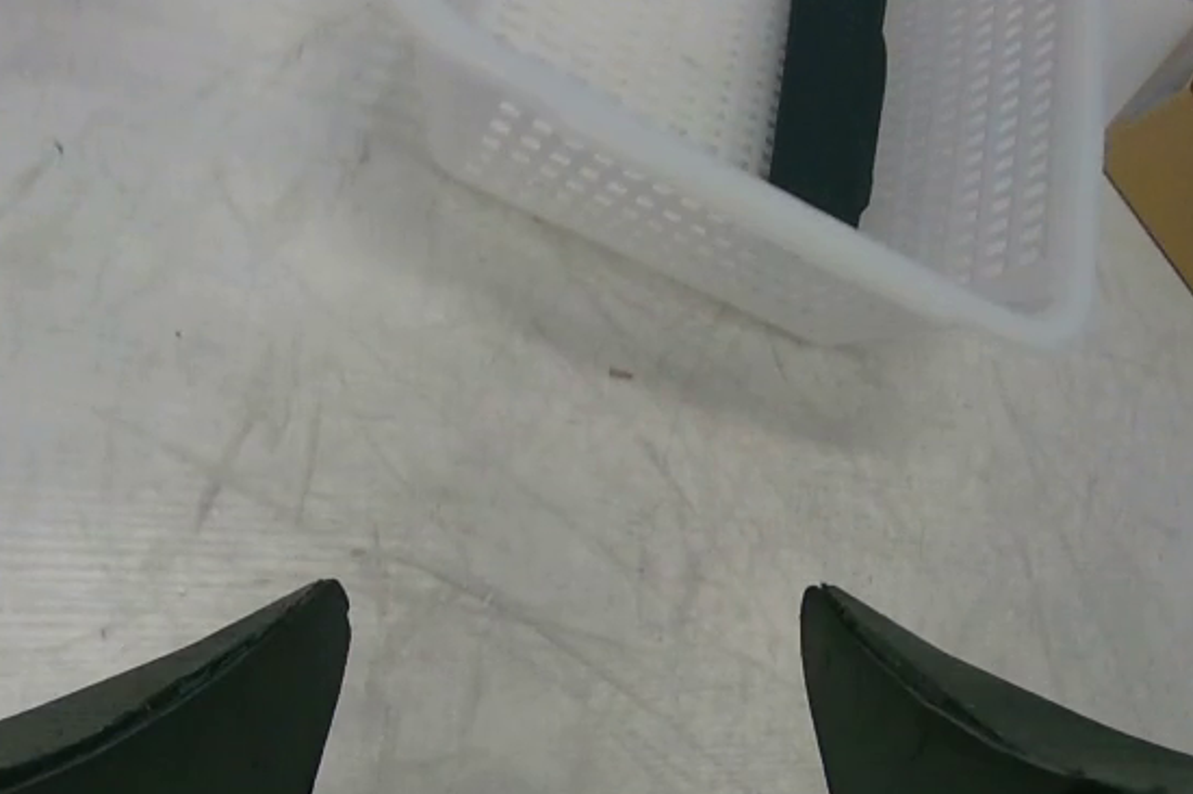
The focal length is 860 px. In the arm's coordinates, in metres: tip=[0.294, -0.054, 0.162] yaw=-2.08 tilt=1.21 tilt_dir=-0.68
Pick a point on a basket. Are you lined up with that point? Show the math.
Basket: pixel (606, 100)
Where the gripper would land, going straight down: (407, 668)
Offset right in the picture ~ 0.022 m
Offset up in the picture ~ 0.146 m
Picture right, in the arm's axes = (cos(yaw), sin(yaw)) = (cos(-2.08), sin(-2.08)) = (-0.487, -0.873)
Picture up, in the arm's axes = (-sin(yaw), cos(yaw)) = (0.873, -0.487)
Move = offset right * picture right + offset up * picture up = 0.022 * (-0.487, -0.873) + 0.146 * (0.873, -0.487) = (0.117, -0.090) m
New position = tip + move = (0.294, -0.054) + (0.117, -0.090) = (0.411, -0.144) m
Length of the move = sqrt(0.117**2 + (-0.090)**2) = 0.148 m
Lined up (within 0.02 m)? 0.148 >= 0.02, so no
